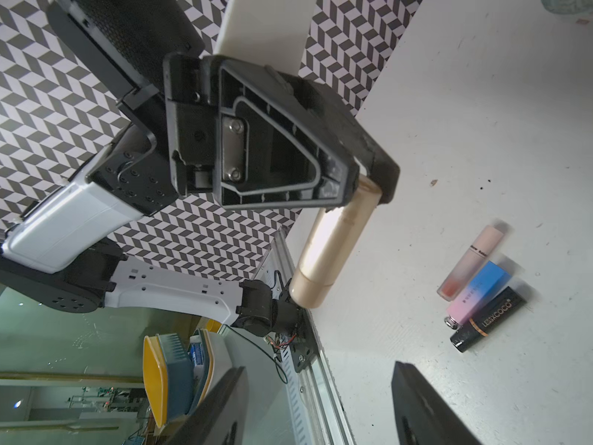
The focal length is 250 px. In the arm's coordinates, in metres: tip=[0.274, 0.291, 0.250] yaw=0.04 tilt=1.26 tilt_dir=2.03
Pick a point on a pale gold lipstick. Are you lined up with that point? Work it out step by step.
Pale gold lipstick: pixel (330, 247)
Going straight down, the gripper lands at: (523, 399)
Offset right in the picture ≈ 0.012 m (measured parallel to the ground, though from here the point appears left of the landing spot)
Offset up in the picture ≈ 0.047 m
Picture right, in the arm's axes = (cos(yaw), sin(yaw)) = (cos(0.04), sin(0.04)) = (0.999, 0.040)
Picture up, in the arm's axes = (-sin(yaw), cos(yaw)) = (-0.040, 0.999)
Move = offset right · picture right + offset up · picture up = 0.012 · (0.999, 0.040) + 0.047 · (-0.040, 0.999) = (0.010, 0.047) m
New position = tip + move = (0.274, 0.291) + (0.010, 0.047) = (0.284, 0.338) m
Distance to move = √(0.010² + 0.047²) = 0.048 m
Lined up (within 0.02 m)? 0.048 ≥ 0.02, so no
